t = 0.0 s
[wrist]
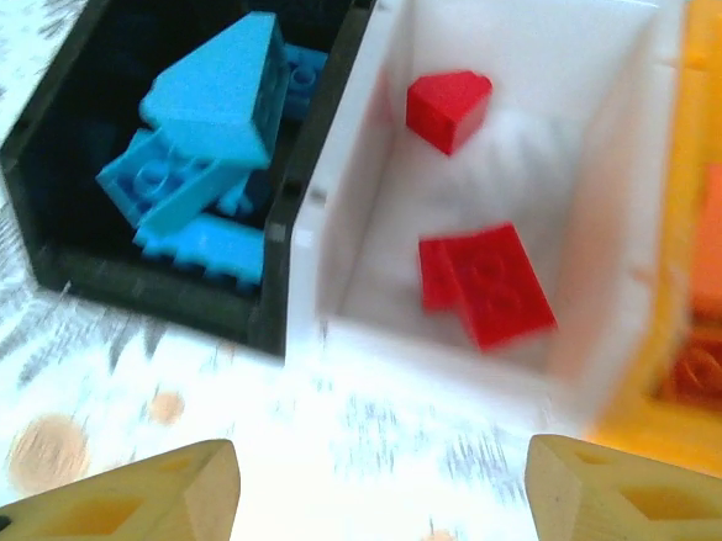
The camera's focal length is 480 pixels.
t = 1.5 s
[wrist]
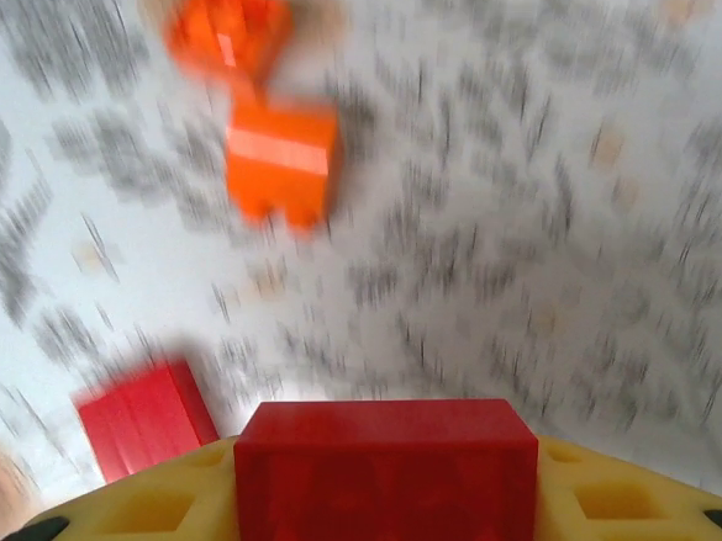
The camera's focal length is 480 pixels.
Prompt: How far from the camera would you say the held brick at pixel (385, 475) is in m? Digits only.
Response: 0.070

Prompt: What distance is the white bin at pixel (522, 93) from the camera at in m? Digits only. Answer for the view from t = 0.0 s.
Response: 0.255

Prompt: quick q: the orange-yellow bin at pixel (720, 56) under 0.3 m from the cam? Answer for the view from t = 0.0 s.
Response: Yep

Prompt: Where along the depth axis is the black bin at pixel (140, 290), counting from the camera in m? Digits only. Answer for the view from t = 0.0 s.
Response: 0.205

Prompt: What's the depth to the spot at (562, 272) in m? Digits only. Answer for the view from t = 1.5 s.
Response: 0.167

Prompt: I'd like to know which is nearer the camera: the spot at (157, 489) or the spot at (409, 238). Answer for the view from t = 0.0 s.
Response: spot at (157, 489)

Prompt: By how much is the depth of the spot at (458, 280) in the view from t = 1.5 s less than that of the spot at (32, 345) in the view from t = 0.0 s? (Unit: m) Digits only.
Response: 0.077

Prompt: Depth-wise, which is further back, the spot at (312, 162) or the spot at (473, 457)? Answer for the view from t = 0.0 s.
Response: spot at (473, 457)

